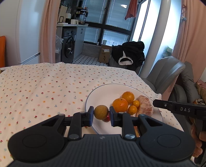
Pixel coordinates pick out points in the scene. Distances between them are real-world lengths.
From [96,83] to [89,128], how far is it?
0.184 metres

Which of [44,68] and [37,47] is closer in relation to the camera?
[44,68]

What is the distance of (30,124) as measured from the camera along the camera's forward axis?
158 millimetres

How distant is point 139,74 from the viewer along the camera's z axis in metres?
1.296

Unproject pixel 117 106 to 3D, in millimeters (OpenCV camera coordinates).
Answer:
(39, 50, 229)

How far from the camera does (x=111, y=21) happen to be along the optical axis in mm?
2157

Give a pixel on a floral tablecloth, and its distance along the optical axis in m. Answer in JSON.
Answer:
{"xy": [38, 90], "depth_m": 0.241}

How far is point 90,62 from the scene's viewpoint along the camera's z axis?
2.288 meters

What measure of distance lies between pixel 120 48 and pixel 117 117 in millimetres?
1116

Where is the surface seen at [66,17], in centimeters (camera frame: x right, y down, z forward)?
(-70.7, -134.3, 143.6)

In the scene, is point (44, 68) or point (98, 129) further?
point (44, 68)

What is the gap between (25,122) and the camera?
0.156 metres

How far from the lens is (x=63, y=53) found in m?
1.489

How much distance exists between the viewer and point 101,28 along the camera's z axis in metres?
2.291

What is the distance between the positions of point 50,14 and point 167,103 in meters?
1.220

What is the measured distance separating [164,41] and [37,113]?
137.2 centimetres

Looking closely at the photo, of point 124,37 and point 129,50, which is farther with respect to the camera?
point 124,37

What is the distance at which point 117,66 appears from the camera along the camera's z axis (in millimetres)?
1188
